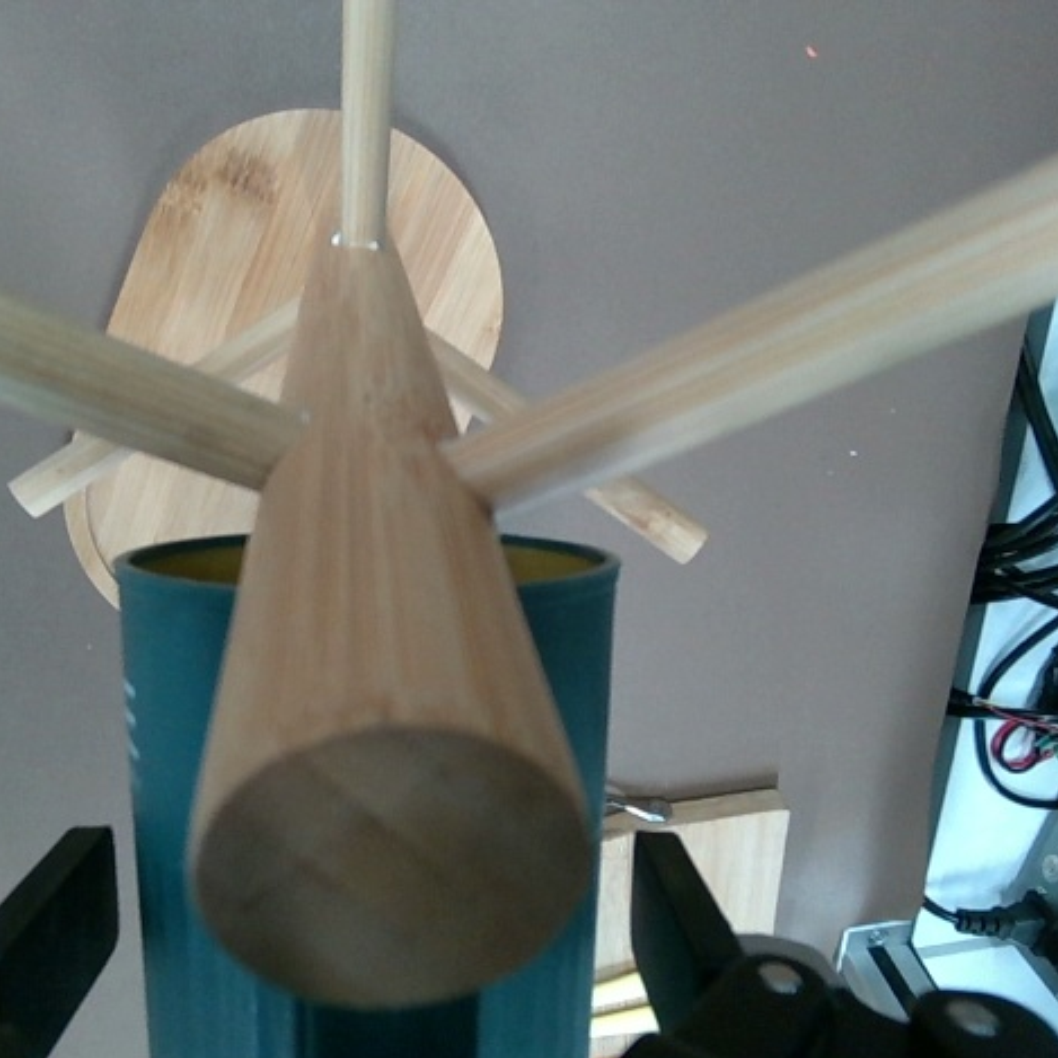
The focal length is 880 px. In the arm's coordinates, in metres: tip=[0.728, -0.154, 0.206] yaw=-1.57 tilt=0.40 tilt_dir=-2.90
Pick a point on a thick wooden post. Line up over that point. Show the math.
Thick wooden post: at (377, 745)
Going straight down, the gripper lands at: (347, 468)
Offset right in the image ≈ 0.000 m
Offset up in the image ≈ 0.099 m (as if seen from straight overhead; perspective puts the point's pixel below the landing spot)
Image right, in the arm's axes = (cos(yaw), sin(yaw)) = (cos(-1.57), sin(-1.57)) = (0.001, -1.000)
Image up, in the arm's axes = (-sin(yaw), cos(yaw)) = (1.000, 0.001)
Move = offset right × image right + offset up × image up = 0.000 × (0.001, -1.000) + 0.099 × (1.000, 0.001) = (0.099, 0.000) m
Target = tip + move = (0.728, -0.154) + (0.099, 0.000) = (0.827, -0.154) m
Length of the move = √(0.099² + 0.000²) = 0.099 m
Lined up before moving (within 0.02 m)? 0.099 ≥ 0.02, so no
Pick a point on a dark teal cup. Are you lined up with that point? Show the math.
Dark teal cup: at (179, 779)
Going straight down, the gripper lands at: (347, 468)
Offset right in the image ≈ -0.024 m
Offset up in the image ≈ 0.054 m (as if seen from straight overhead; perspective puts the point's pixel below the landing spot)
Image right, in the arm's axes = (cos(yaw), sin(yaw)) = (cos(-1.57), sin(-1.57)) = (0.001, -1.000)
Image up, in the arm's axes = (-sin(yaw), cos(yaw)) = (1.000, 0.001)
Move = offset right × image right + offset up × image up = -0.024 × (0.001, -1.000) + 0.054 × (1.000, 0.001) = (0.054, 0.024) m
Target = tip + move = (0.728, -0.154) + (0.054, 0.024) = (0.782, -0.130) m
Length of the move = √(0.054² + 0.024²) = 0.059 m
Lined up (within 0.02 m)? 0.059 ≥ 0.02, so no
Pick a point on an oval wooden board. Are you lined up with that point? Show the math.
Oval wooden board: at (242, 251)
Going straight down, the gripper lands at: (347, 468)
Offset right in the image ≈ -0.031 m
Offset up in the image ≈ 0.086 m
Image right, in the arm's axes = (cos(yaw), sin(yaw)) = (cos(-1.57), sin(-1.57)) = (0.001, -1.000)
Image up, in the arm's axes = (-sin(yaw), cos(yaw)) = (1.000, 0.001)
Move = offset right × image right + offset up × image up = -0.031 × (0.001, -1.000) + 0.086 × (1.000, 0.001) = (0.086, 0.031) m
Target = tip + move = (0.728, -0.154) + (0.086, 0.031) = (0.814, -0.123) m
Length of the move = √(0.086² + 0.031²) = 0.091 m
Lined up (within 0.02 m)? 0.091 ≥ 0.02, so no
